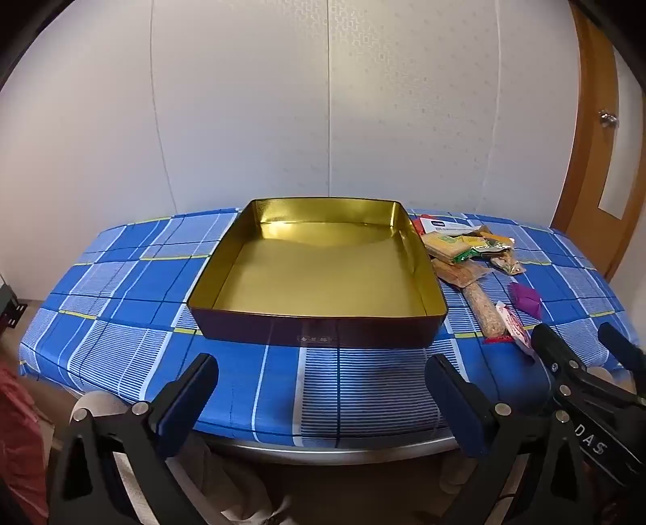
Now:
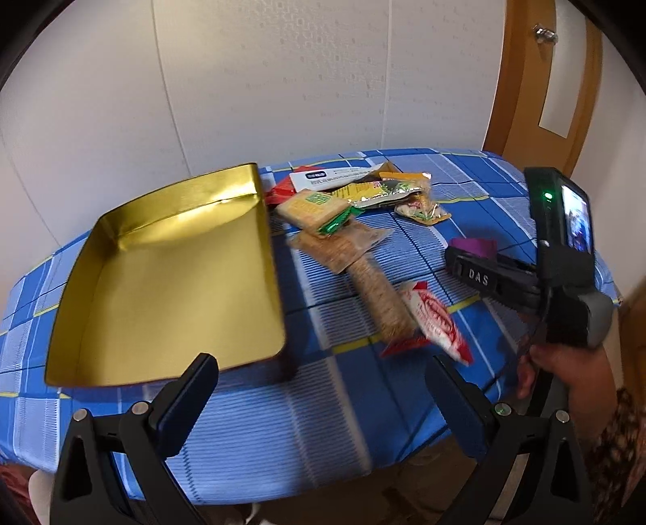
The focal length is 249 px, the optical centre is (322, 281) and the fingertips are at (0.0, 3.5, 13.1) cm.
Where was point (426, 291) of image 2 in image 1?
[510, 311]
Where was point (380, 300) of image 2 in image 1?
[487, 309]
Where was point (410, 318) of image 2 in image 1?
[504, 323]
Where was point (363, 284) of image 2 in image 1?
[475, 298]
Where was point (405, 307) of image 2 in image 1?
[501, 316]
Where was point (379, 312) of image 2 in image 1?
[485, 316]
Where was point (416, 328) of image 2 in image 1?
[507, 329]
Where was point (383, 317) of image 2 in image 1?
[488, 319]
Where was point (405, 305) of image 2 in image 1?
[500, 315]
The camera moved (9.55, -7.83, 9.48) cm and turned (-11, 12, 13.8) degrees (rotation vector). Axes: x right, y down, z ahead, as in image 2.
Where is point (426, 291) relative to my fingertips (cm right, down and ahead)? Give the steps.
Match in image 1: (510, 311)
Lens distortion: too large to triangulate
Estimated depth ≈ 21.3 cm
Right of the camera ≈ 9.4 cm
Down from the camera ≈ 0.9 cm
Offset = (right, down, depth) - fingertips = (9.4, 0.9, 21.3) - (0.0, 3.5, 13.1) = (9.4, -2.6, 8.2) cm
Between the fingers? no
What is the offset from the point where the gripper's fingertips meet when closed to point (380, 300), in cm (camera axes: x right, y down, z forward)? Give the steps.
Match in image 1: (487, 309)
Lens distortion: noticeable, but triangulation still works here
Without the rotation = (487, 309) rotated by (11, -12, -13.8) degrees = (418, 230)
Shift in y = 230 - 300 = -70 px
Pixels from centre = 230 - 281 = -51 px
Depth = (focal length · move down - pixels from centre · move ahead) / shift = (249 · (-7.83) - (-51) · 9.48) / (-70) = (-1949.67 - (-483.48)) / (-70) = -1466.19 / (-70) = 20.9 cm
Right of the camera = (x - centre x) · depth / focal length = (380 - 322) · 20.9 / 249 = 4.9 cm
Down from the camera = (y - centre y) · depth / focal length = (300 - 281) · 20.9 / 249 = 1.6 cm
Offset = (right, down, depth) - fingertips = (4.9, 1.6, 20.9) - (0.0, 3.5, 13.1) = (4.9, -1.9, 7.8) cm
Between the fingers? no
